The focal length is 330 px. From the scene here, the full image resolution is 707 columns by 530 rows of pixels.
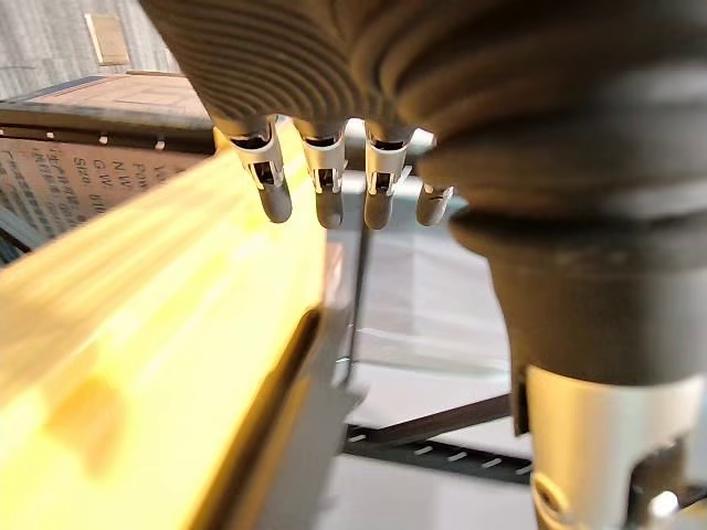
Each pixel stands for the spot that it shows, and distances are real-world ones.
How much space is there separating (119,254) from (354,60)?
0.234 ft

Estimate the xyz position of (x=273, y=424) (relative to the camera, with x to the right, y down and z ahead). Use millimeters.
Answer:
(-47, 78, 175)

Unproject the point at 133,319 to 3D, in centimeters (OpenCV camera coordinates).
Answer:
(-5.3, 1.0, 7.6)

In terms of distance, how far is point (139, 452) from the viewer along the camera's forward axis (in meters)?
0.09

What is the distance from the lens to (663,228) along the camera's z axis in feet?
0.14

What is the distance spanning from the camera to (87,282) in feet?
0.24

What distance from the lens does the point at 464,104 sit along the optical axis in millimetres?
52

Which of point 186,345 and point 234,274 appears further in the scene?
point 234,274

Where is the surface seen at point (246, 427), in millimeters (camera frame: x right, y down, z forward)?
(-55, 73, 159)

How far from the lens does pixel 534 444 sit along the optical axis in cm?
7.3

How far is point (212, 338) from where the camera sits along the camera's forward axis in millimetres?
116

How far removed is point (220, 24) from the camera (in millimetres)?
60

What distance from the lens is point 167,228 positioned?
0.10m

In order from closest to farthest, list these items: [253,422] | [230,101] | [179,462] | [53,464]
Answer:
[53,464]
[230,101]
[179,462]
[253,422]

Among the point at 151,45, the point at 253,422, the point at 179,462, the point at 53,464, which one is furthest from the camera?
the point at 151,45

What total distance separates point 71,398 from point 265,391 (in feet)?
0.40

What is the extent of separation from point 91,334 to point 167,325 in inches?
0.96

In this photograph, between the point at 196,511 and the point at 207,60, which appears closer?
the point at 207,60

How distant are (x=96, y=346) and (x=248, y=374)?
9.4cm

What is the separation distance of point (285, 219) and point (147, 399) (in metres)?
0.09

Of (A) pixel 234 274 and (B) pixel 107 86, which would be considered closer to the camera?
(A) pixel 234 274

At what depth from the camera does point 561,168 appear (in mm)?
44

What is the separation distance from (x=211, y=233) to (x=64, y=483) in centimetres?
7.0
